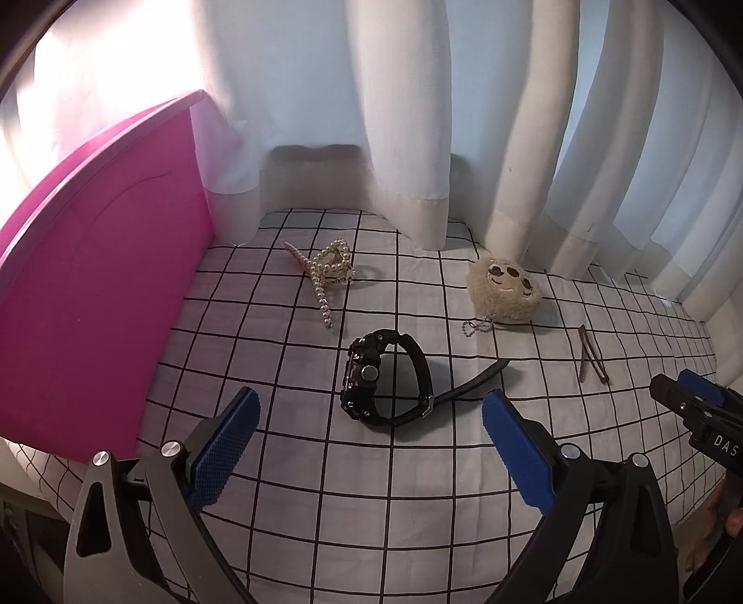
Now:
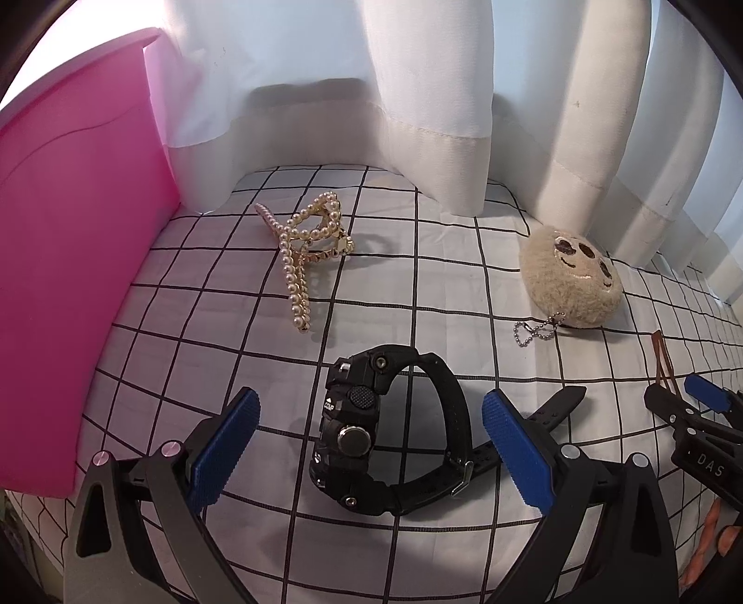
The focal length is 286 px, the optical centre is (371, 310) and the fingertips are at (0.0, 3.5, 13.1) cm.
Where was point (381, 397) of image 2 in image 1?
[378, 367]
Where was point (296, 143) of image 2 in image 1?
[308, 193]
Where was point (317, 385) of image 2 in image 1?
[338, 363]
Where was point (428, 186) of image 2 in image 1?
[405, 230]
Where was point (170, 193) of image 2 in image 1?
[208, 228]
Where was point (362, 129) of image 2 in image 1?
[357, 184]
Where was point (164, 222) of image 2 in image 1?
[204, 250]
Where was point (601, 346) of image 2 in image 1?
[530, 336]
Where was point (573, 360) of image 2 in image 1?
[506, 345]
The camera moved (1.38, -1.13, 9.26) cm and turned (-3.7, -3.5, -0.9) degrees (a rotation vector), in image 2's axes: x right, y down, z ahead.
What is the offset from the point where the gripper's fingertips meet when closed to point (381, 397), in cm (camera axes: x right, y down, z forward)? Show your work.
Same point in image 1: (378, 367)
Lens distortion: small
Corrected for the turn = (378, 367) rotated by (3.7, 3.5, 0.9) degrees = (395, 348)
Parallax in y = 348 - 397 = -49 px
Pixels from centre = 348 - 310 = 38 px
Depth = (focal length · move down - pixels from centre · move ahead) / parallax = (286 · (-1.13) - 38 · 9.26) / (-49) = (-323.18 - 351.88) / (-49) = -675.06 / (-49) = 13.8 cm
Right of the camera = (x - centre x) · depth / focal length = (381 - 371) · 13.8 / 286 = 0.5 cm
Down from the camera = (y - centre y) · depth / focal length = (397 - 310) · 13.8 / 286 = 4.2 cm
From the fingertips = (right, down, depth) - fingertips = (0.5, 4.2, 13.8) - (0.0, 3.5, 13.1) = (0.5, 0.7, 0.7) cm
If I closed now, would that point be between the fingertips? maybe
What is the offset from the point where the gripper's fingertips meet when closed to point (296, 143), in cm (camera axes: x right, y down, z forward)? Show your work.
Same point in image 1: (308, 193)
Lens distortion: too large to triangulate
Estimated depth ≈ 23.6 cm
Right of the camera ≈ -7.2 cm
Down from the camera ≈ -16.1 cm
From the fingertips = (right, down, depth) - fingertips = (-7.2, -16.1, 23.6) - (0.0, 3.5, 13.1) = (-7.2, -19.6, 10.5) cm
If I closed now, would that point be between the fingertips? no
